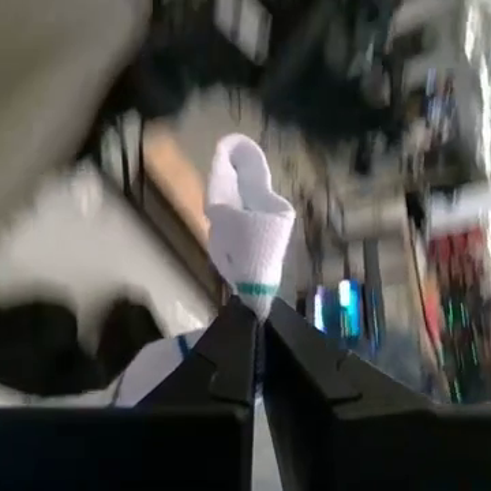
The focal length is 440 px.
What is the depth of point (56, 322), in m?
0.37
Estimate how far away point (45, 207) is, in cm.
44.5
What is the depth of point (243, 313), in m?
0.09
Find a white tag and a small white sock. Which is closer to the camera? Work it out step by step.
White tag: at (248, 25), depth ≈ 26.2 cm
Small white sock: at (244, 261), depth ≈ 10.0 cm
Comparison: 10.0 < 26.2
Answer: small white sock
